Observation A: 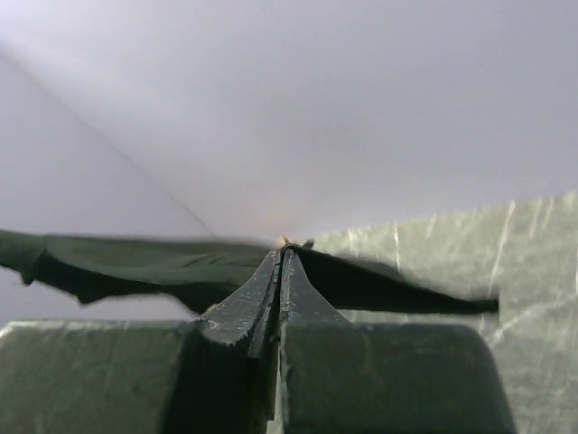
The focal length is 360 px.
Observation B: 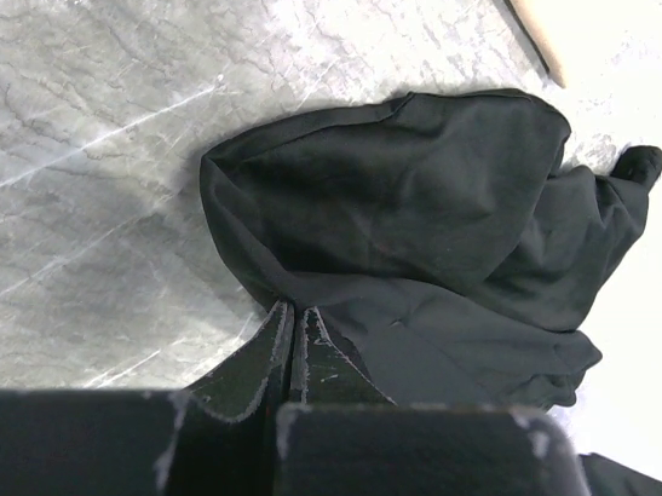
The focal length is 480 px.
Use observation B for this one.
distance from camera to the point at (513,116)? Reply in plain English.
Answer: Roughly 28.9cm from the viewpoint.
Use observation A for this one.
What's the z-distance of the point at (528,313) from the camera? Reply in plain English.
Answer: Roughly 55.0cm.
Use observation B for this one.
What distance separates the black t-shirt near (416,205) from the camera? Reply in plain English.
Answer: It's about 27.9cm away.
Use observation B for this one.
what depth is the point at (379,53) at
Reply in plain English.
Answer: Maybe 23.3cm.
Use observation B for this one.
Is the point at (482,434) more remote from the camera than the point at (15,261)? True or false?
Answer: False
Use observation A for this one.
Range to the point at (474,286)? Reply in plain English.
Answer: Around 62.7cm.
